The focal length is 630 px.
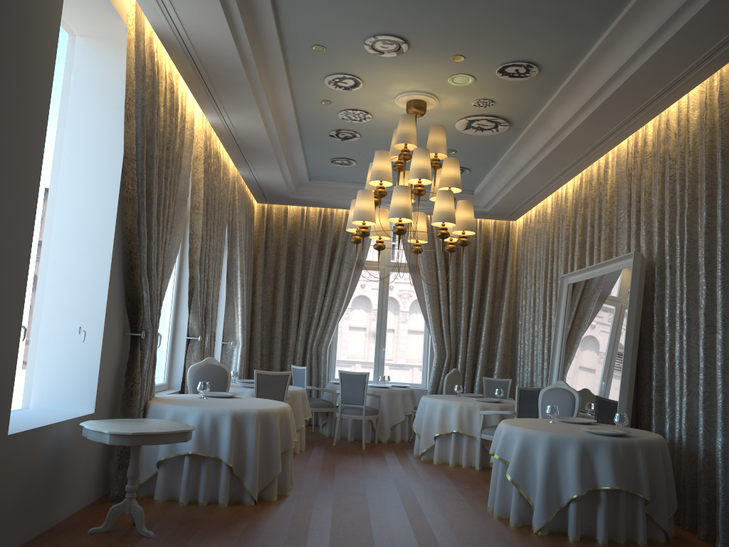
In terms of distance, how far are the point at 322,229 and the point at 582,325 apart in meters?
5.73

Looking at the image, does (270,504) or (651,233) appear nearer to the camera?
(270,504)

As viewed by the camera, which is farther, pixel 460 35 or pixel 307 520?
pixel 460 35

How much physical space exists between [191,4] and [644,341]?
217 inches

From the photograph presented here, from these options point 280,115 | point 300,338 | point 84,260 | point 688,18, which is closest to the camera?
point 688,18

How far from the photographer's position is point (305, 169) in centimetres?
1026

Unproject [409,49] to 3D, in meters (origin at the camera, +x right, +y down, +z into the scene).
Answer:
(0.43, -2.15, 6.07)

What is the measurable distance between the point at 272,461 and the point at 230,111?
3955 millimetres

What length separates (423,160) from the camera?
6617 mm

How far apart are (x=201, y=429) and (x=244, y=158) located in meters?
4.72

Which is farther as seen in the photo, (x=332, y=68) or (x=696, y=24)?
(x=332, y=68)

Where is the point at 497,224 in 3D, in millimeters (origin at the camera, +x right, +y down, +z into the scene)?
(2557, -939, 12160)

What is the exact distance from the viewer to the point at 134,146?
17.9 ft

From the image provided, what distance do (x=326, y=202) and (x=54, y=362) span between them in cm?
685

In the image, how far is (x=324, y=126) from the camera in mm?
8331

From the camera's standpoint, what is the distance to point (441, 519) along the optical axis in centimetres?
554

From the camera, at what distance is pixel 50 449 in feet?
14.8

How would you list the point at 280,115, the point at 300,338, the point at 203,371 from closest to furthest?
1. the point at 203,371
2. the point at 280,115
3. the point at 300,338

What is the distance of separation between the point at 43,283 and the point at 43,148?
168 centimetres

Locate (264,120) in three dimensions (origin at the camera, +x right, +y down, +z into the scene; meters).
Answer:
(-1.21, -1.84, 7.61)

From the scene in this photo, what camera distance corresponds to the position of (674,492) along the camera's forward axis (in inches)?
217

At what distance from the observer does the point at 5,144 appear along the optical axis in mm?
3674

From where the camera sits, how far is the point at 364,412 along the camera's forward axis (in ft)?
30.5
